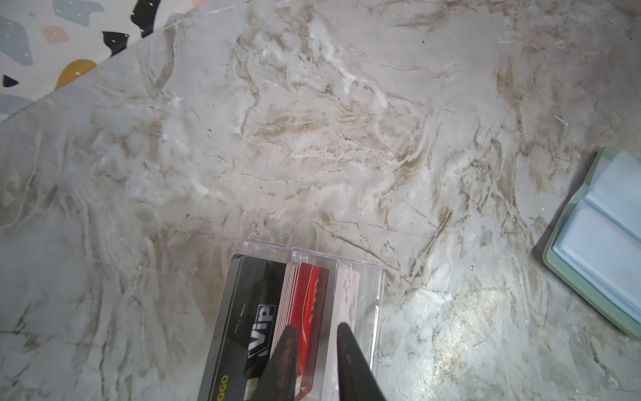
Question: to reach the dark card at (249, 288) do the jaws go right?
[a] No [b] Yes
Answer: a

Question: How deep is the dark card at (249, 288) relative to the fingertips, in the gripper's pointing direction?
[a] 4.7 cm [b] 10.0 cm
Answer: a

